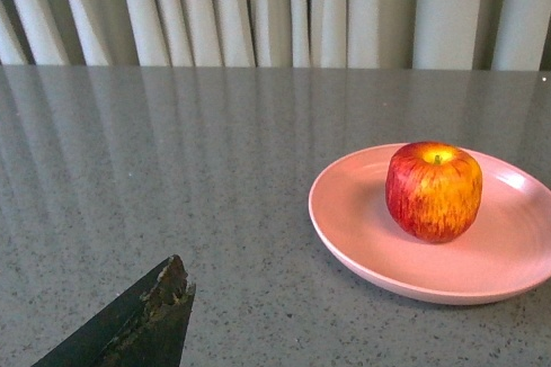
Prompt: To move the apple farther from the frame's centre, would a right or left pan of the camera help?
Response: left

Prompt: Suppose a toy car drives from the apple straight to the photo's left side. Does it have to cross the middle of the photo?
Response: yes

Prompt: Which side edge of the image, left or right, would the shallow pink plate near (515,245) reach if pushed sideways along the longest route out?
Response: left

